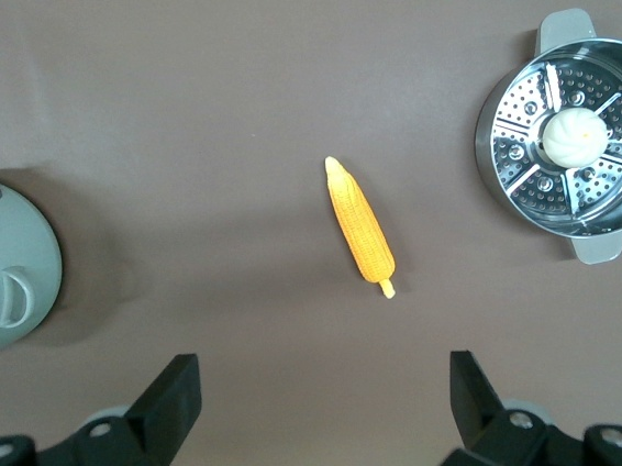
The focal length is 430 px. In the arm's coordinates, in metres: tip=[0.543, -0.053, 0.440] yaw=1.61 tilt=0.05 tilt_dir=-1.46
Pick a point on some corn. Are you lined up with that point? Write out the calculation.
Corn: pixel (359, 226)
Spot straight below the gripper: (359, 212)
Offset right in the image ≈ 0.000 m
Offset up in the image ≈ -0.020 m
Image right, in the arm's axes = (cos(yaw), sin(yaw)) = (cos(1.61), sin(1.61)) = (-0.039, 0.999)
Image up, in the arm's axes = (-sin(yaw), cos(yaw)) = (-0.999, -0.039)
Move = offset right · image right + offset up · image up = 0.000 · (-0.039, 0.999) + (-0.020) · (-0.999, -0.039) = (0.020, 0.001) m
New position = tip + move = (0.543, -0.053) + (0.020, 0.001) = (0.563, -0.052) m
Length of the move = √(0.020² + 0.001²) = 0.02002 m
Lined up (within 0.02 m)? 0.02002 ≥ 0.02, so no
